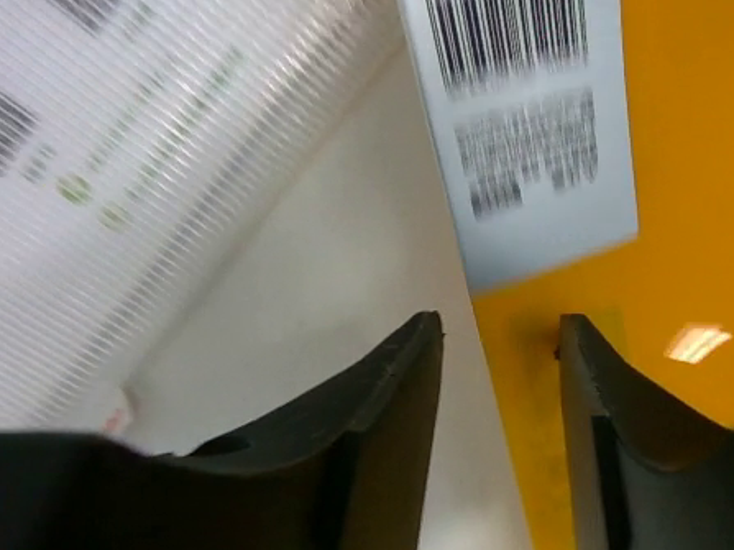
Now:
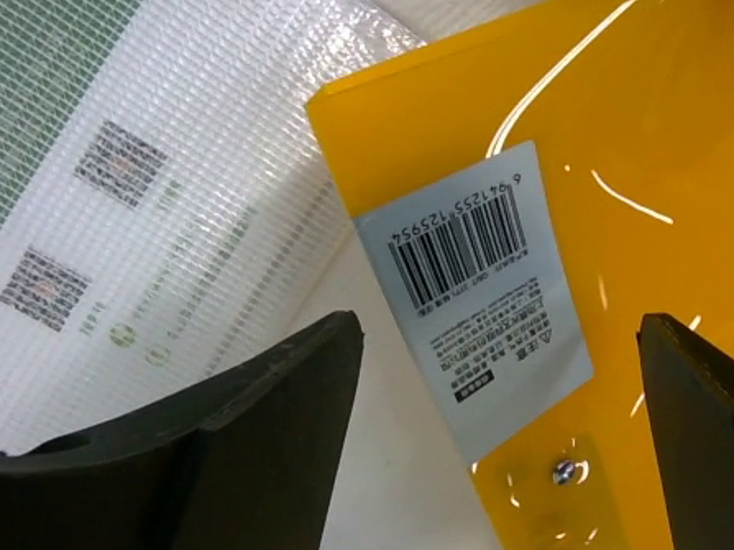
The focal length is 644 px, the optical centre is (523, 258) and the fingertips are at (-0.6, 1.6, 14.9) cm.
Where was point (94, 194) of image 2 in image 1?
[45, 8]
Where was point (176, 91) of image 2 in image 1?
out of view
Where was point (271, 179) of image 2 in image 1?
[265, 17]
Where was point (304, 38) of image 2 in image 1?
out of view
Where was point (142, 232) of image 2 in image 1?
[103, 65]
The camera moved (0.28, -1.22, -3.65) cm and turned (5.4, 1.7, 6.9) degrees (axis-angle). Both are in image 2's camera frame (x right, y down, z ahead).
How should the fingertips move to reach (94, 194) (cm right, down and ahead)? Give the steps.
In image 1: (45, 8)
Lens distortion: small
Without the rotation = (45, 8) rotated by (-5.4, -1.7, -6.9) degrees = (5, 130)
Parallax in x = 5 - 94 = -89 px
Pixels from centre = 5 - 523 = -518 px
Depth = (focal length × move right - pixels from centre × move ahead) / parallax = (644 × 0.28 - (-518) × (-3.65)) / (-89) = (180.32 - 1890.7) / (-89) = -1710.38 / (-89) = 19.2 cm
Right of the camera ≈ -13.0 cm
Down from the camera ≈ -1.9 cm
From the fingertips = (right, down, depth) - fingertips = (-13.0, -1.9, 19.2) - (-0.6, 1.6, 14.9) = (-12.4, -3.5, 4.3) cm
If I closed now, would that point be between the fingertips? no
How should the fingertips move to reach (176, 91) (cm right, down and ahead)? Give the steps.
In image 1: out of view, so can't triangulate
Depth ≈ 19.0 cm
Right of the camera ≈ -10.4 cm
Down from the camera ≈ -5.0 cm
From the fingertips = (right, down, depth) - fingertips = (-10.4, -5.0, 19.0) - (-0.6, 1.6, 14.9) = (-9.8, -6.6, 4.1) cm
If I closed now, would that point be between the fingertips? no
